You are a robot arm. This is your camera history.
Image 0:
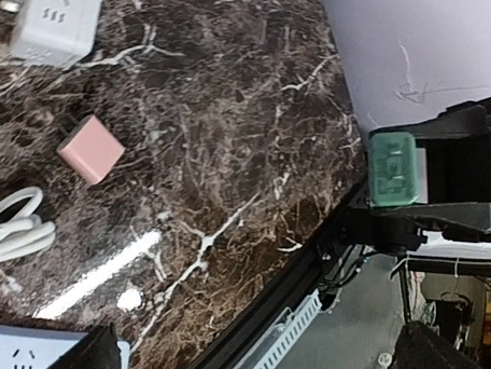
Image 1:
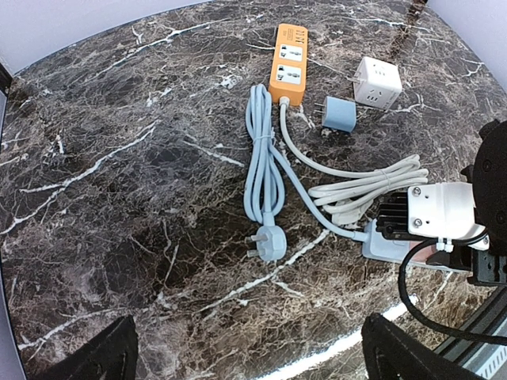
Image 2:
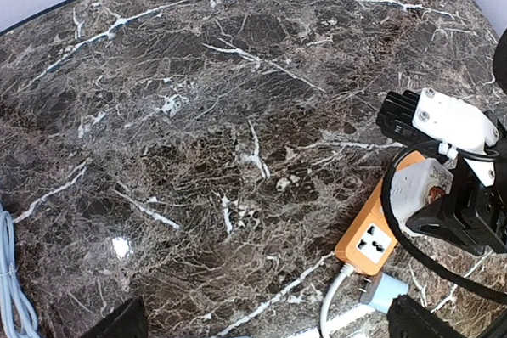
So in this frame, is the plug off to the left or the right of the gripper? Right.
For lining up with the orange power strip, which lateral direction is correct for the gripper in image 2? Right.
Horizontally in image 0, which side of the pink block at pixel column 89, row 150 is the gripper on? Right.
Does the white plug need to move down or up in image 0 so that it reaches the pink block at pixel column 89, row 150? Down.
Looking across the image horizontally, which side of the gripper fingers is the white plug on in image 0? Left.
